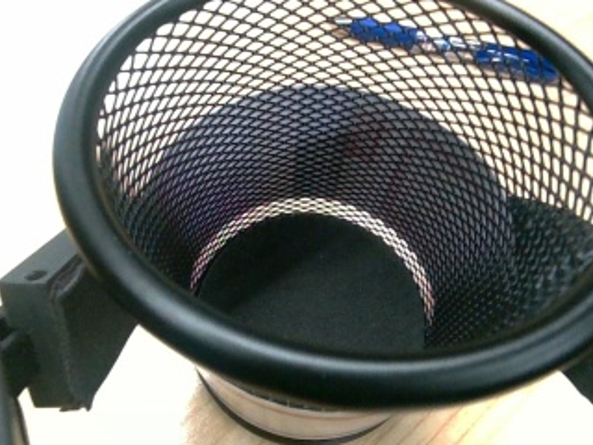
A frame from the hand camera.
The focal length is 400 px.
The point at x=365, y=212 sits 15.0 cm from the camera.
The range from the camera to the point at x=119, y=392 is 13.1 cm.
The depth of the point at x=58, y=62 is 22.1 cm.
The depth of the point at x=43, y=204 is 17.0 cm.
Going straight from the point at x=365, y=212 to the point at x=147, y=379 covers 9.5 cm.
Measured from the camera, the closer of the point at x=147, y=379 and the point at x=590, y=54 is the point at x=147, y=379.
Between the point at x=58, y=62 and the point at x=43, y=204, the distance is 9.9 cm.
